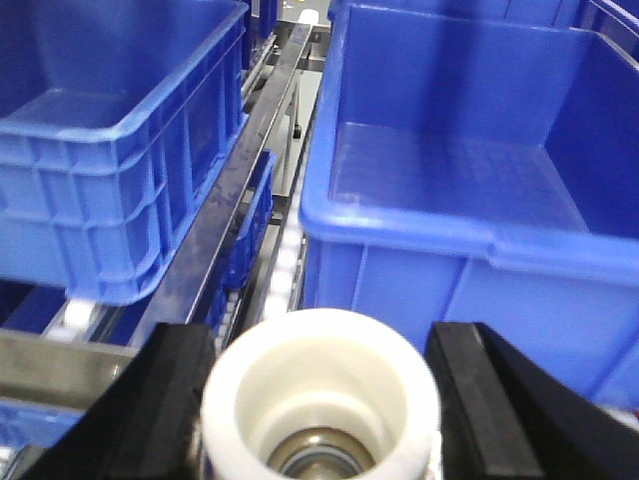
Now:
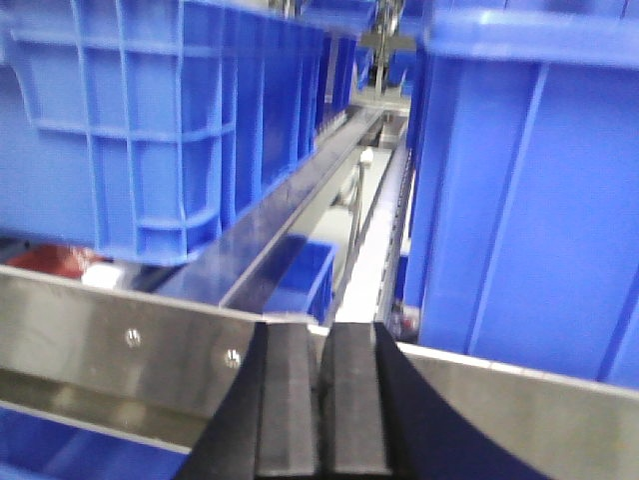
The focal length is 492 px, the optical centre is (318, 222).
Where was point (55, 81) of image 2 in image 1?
[15, 187]
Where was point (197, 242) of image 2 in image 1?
[144, 277]
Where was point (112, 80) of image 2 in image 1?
[63, 188]
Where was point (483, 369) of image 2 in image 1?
hidden
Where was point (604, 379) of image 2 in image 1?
hidden
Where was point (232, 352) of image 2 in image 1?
hidden
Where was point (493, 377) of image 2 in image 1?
hidden
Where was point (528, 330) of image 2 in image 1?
hidden
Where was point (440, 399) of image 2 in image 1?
on the gripper
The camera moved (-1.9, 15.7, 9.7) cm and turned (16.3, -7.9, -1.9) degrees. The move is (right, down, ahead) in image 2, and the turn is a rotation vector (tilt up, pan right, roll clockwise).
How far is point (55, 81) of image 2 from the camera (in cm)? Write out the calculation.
Same point in image 1: (15, 187)
Lens distortion: small
Without the rotation = (15, 187) rotated by (-16.3, 7.9, 1.9) degrees = (97, 318)
Shift in y = 318 - 81 = 237 px
Pixels from centre = 318 - 222 = 96 px
Depth = (focal length * move down - pixels from centre * move ahead) / shift = (492 * 15.7 - 96 * 9.7) / 237 = (7724.4 - 931.2) / 237 = 6793.2 / 237 = 28.7 cm
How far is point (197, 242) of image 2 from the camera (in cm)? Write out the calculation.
Same point in image 1: (144, 277)
Lens distortion: small
Without the rotation = (144, 277) rotated by (-16.3, 7.9, 1.9) degrees = (204, 417)
Shift in y = 417 - 242 = 175 px
Pixels from centre = 417 - 222 = 195 px
Depth = (focal length * move down - pixels from centre * move ahead) / shift = (492 * 15.7 - 195 * 9.7) / 175 = (7724.4 - 1891.5) / 175 = 5832.9 / 175 = 33.3 cm
